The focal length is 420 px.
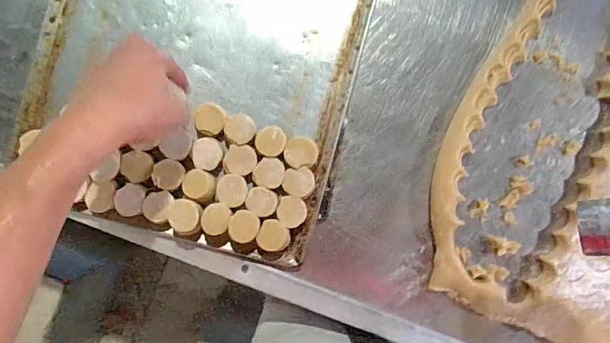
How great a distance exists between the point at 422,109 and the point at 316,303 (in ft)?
0.84

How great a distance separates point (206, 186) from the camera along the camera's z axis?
0.44m

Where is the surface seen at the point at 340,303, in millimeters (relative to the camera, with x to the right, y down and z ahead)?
(41, 153, 484)

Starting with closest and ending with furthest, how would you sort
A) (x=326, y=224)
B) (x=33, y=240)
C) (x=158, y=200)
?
1. (x=33, y=240)
2. (x=158, y=200)
3. (x=326, y=224)

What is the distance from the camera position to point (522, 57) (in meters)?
0.48

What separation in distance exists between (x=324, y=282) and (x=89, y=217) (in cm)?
26.7

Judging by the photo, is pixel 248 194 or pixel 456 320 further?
pixel 456 320

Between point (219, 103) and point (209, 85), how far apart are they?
2.3 cm

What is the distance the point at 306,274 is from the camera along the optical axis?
1.566ft

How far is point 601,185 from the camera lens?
1.557ft

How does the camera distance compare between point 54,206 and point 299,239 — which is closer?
point 54,206

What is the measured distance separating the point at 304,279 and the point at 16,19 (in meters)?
0.43

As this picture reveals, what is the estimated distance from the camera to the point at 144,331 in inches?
53.18

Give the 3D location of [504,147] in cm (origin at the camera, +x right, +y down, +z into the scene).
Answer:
(23.4, -2.8, 49.3)

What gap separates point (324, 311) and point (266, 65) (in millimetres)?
289

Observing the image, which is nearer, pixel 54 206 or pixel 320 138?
pixel 54 206

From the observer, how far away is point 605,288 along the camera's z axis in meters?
0.47

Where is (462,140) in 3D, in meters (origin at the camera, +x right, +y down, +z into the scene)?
(0.177, -0.035, 0.472)

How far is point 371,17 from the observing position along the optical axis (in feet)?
1.58

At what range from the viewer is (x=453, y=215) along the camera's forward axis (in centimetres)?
47.0

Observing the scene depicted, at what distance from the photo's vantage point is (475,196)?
1.600ft

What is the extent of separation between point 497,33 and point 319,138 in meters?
0.24

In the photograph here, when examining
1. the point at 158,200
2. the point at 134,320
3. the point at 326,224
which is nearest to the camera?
the point at 158,200
